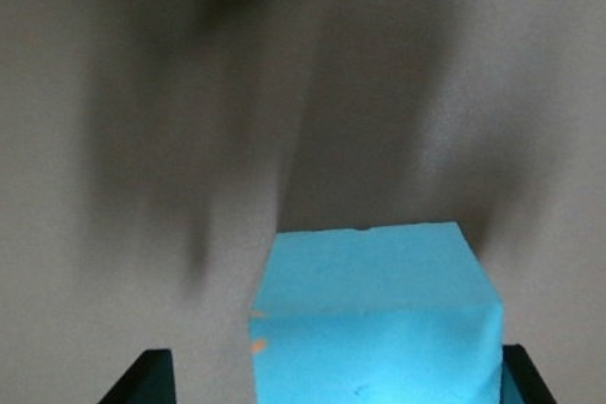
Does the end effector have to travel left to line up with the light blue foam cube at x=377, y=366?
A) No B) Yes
A
